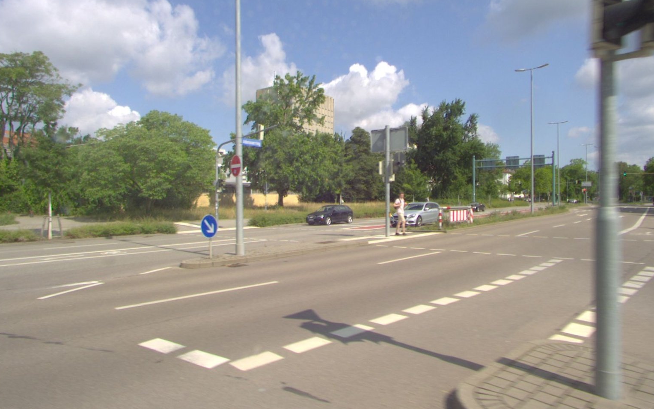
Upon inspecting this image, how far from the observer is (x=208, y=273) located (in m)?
9.37

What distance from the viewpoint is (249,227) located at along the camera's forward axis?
28.1m

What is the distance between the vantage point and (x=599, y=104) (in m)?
2.92

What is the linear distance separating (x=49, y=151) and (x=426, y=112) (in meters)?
67.6

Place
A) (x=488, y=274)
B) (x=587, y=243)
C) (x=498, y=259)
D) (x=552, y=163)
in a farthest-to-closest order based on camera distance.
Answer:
(x=552, y=163) > (x=587, y=243) > (x=498, y=259) > (x=488, y=274)

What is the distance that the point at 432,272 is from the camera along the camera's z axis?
898 centimetres

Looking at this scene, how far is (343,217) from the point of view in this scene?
31.3 metres

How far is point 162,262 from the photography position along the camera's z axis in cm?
1149

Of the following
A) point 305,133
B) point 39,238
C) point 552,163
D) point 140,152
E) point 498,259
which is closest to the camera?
point 498,259

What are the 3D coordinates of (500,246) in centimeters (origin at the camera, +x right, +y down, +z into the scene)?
(561, 132, 1373)

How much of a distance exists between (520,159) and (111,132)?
53.1 metres

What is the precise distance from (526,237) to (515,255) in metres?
5.68

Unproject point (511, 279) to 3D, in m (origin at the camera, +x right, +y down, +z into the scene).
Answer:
(3.52, 1.38, 8.10)

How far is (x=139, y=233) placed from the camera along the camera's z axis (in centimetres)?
2296

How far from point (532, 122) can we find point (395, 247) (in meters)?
28.0

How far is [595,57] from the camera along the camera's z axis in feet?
9.31

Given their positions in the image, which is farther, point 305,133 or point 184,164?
point 305,133

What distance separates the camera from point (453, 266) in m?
9.78

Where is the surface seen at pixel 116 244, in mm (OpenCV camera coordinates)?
(-8798, 1605, 17438)

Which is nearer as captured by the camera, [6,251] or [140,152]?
[6,251]

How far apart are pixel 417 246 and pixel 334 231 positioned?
904 cm

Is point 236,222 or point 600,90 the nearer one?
point 600,90

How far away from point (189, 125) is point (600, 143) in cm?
2994
